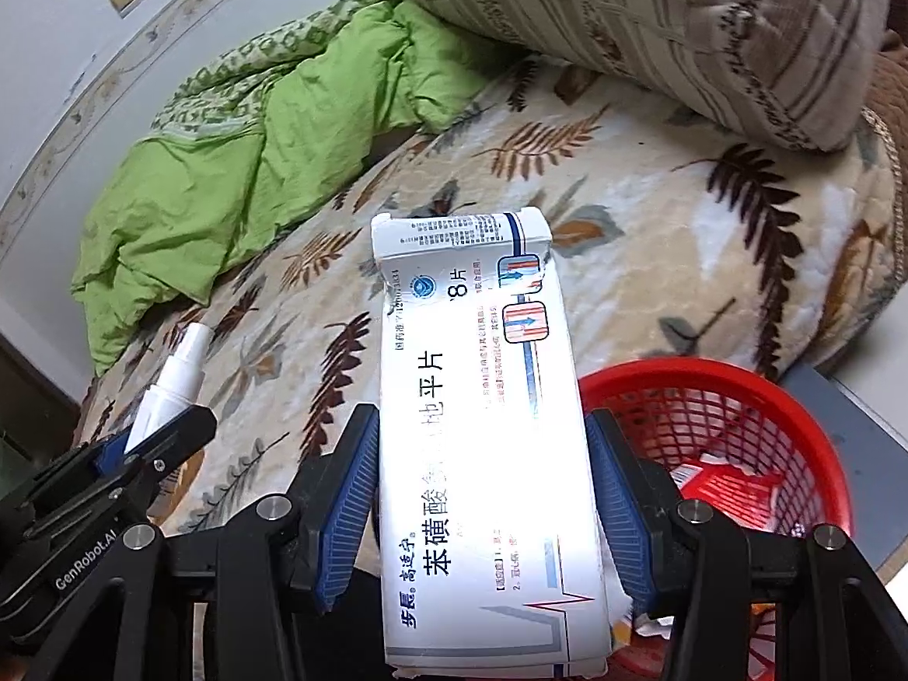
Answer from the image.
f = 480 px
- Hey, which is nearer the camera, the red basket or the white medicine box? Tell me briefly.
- Should be the white medicine box.
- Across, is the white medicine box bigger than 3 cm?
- Yes.
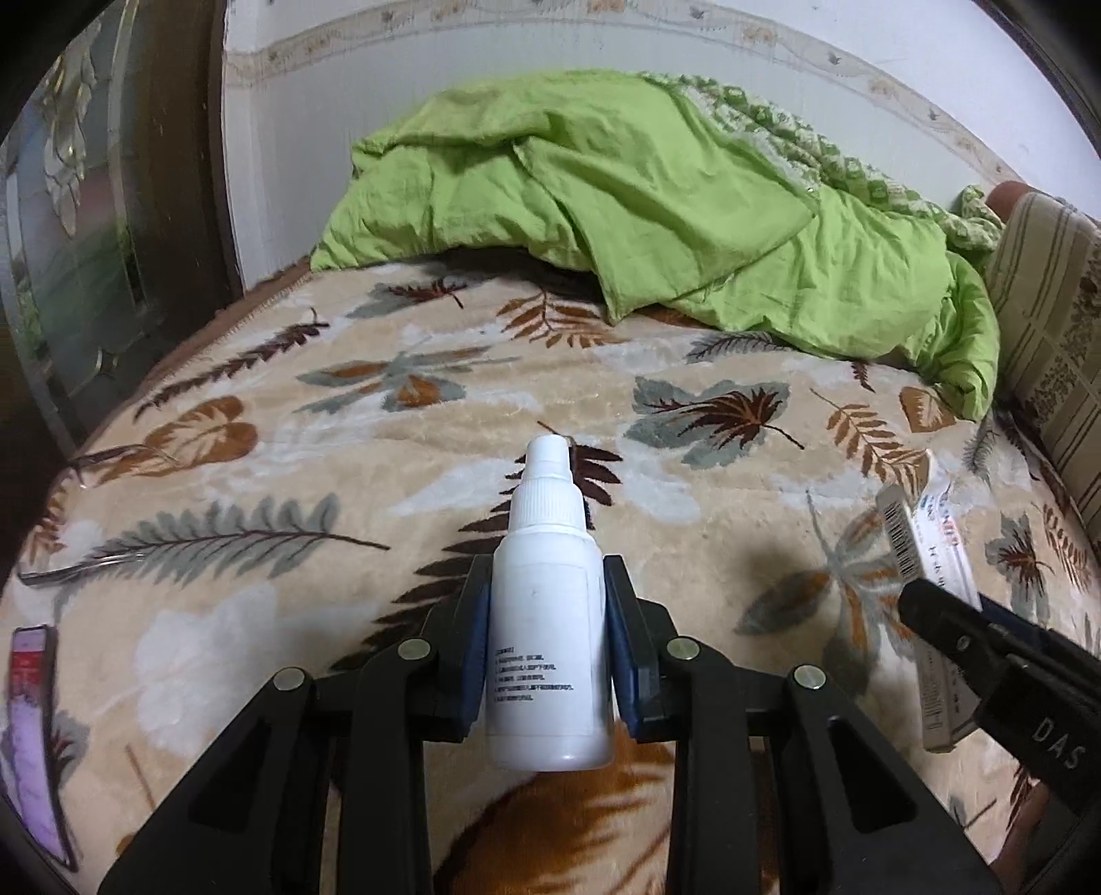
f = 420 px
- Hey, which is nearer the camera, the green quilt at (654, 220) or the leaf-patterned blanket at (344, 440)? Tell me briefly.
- Should be the leaf-patterned blanket.
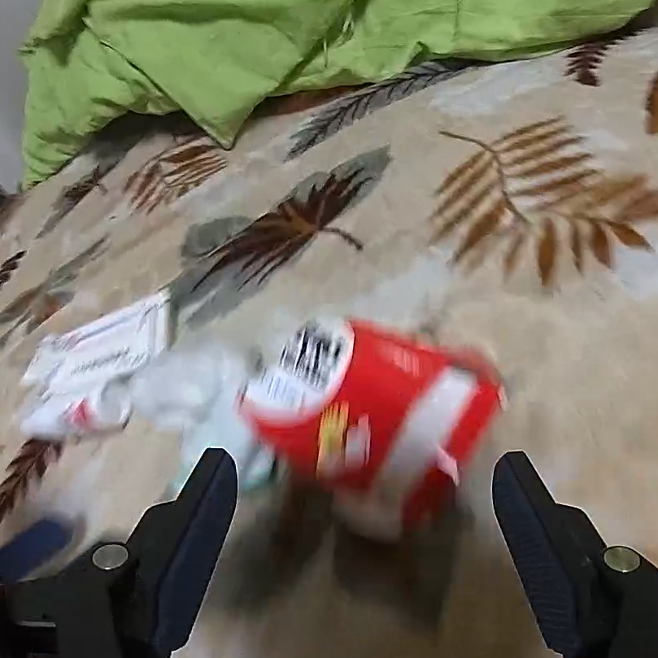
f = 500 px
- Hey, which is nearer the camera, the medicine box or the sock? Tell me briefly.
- Should be the sock.
